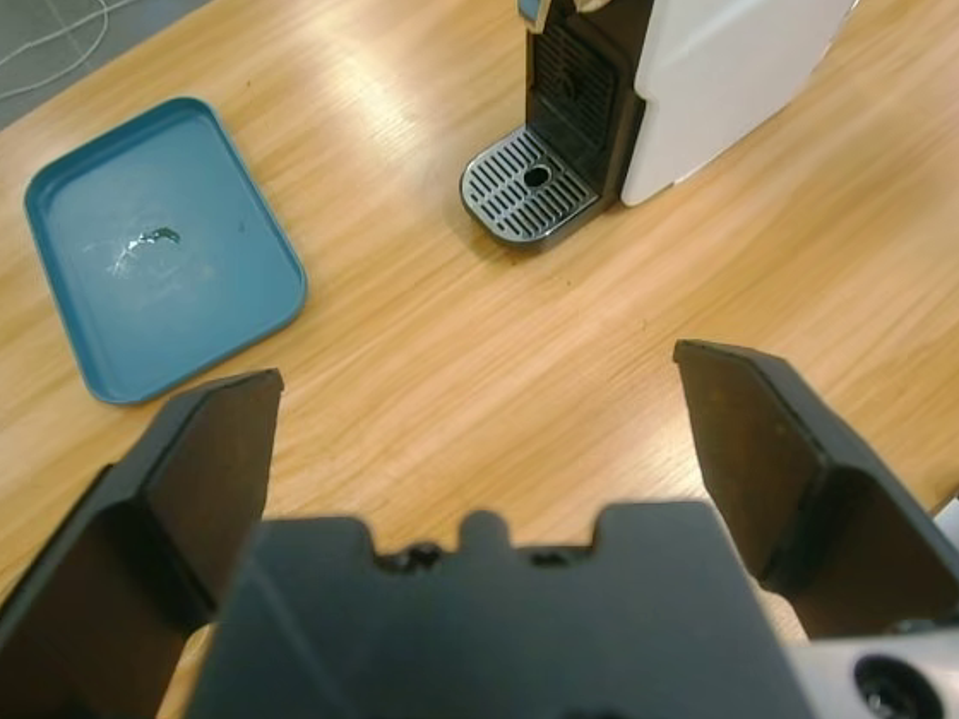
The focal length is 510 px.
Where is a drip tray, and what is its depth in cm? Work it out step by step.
Position in the image: (521, 189)
Opposite edges: (489, 228), (559, 158)
Size in the image = sqrt((559 - 489)^2 + (228 - 158)^2) = 99 px
True size ≈ 7.4 cm
Depth = focal length * true size / size in the image = 510 * 7.4 / 99 = 38.1 cm
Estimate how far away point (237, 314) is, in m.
0.37
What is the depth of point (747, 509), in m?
0.09
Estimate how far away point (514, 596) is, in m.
0.05
